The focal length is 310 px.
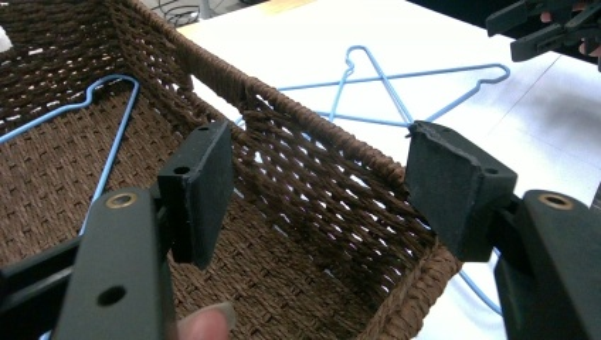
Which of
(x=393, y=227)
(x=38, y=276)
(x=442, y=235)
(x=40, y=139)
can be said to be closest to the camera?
(x=38, y=276)

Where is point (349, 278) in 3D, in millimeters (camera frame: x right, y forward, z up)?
(35, 218, -77)

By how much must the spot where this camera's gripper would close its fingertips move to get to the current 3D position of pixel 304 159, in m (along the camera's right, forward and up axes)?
(-0.003, 0.079, 0.002)

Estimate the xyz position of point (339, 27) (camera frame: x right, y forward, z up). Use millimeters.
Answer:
(65, 511, 238)

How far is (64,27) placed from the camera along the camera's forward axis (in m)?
0.29

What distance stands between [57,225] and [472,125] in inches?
16.47

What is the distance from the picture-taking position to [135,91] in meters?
0.34

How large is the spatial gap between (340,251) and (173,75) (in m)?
0.20

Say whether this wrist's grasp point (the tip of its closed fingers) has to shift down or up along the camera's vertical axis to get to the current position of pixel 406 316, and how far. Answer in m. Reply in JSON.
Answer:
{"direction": "down", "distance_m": 0.051}

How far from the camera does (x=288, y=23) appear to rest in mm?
509

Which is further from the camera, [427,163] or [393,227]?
[393,227]

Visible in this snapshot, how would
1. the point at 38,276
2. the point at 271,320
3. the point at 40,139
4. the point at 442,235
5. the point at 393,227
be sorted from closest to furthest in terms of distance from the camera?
1. the point at 38,276
2. the point at 442,235
3. the point at 393,227
4. the point at 271,320
5. the point at 40,139

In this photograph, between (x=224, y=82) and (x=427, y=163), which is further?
(x=224, y=82)

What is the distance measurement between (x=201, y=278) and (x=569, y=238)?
207 millimetres

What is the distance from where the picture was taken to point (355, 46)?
466 millimetres

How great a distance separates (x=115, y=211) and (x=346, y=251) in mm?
154

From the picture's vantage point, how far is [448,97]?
1.294 ft

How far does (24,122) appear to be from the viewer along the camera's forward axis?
31.0 centimetres

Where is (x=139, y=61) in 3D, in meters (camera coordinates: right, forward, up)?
(-0.164, 0.311, 0.111)

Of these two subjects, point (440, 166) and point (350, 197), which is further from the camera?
point (350, 197)

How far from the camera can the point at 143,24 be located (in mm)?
263

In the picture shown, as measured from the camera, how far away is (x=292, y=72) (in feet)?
1.34

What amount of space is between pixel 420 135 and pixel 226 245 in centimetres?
17.5

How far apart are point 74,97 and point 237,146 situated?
22.9 centimetres

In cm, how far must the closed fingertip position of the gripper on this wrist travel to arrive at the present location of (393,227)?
7.5

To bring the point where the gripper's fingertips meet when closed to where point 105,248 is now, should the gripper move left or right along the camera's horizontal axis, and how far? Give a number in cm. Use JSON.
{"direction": "left", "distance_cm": 4.3}

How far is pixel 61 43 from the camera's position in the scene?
300mm
